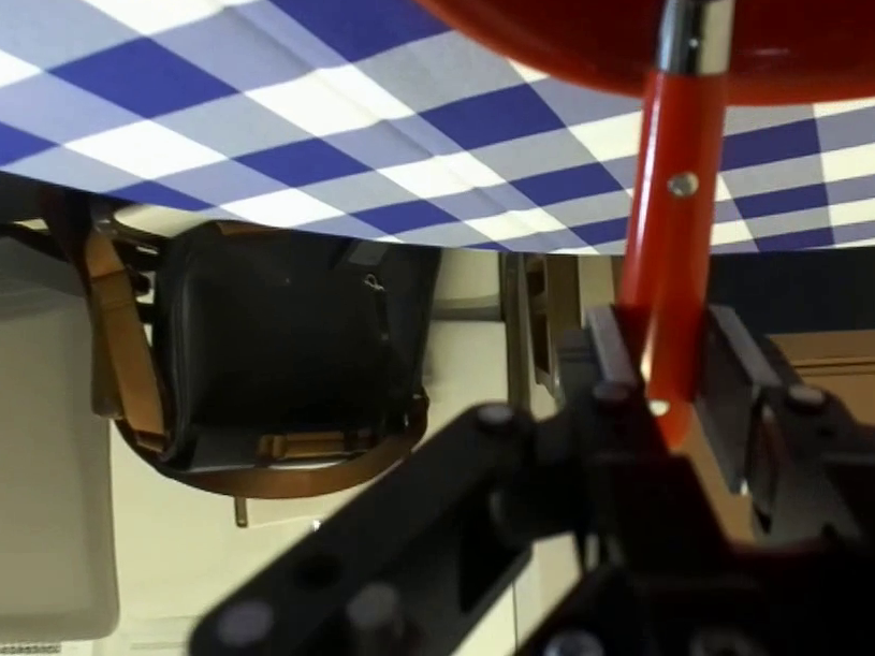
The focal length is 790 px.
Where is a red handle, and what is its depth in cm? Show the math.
Pixel: (662, 292)
Opposite edges: (626, 254), (707, 262)
Size in pixels = √((707 − 626)² + (262 − 254)²) = 81 px
True size ≈ 1.6 cm
Depth = focal length × true size / size in pixels = 790 × 1.6 / 81 = 15.6 cm
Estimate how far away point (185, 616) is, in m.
1.40
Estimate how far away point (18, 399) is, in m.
1.18
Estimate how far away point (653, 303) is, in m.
0.16
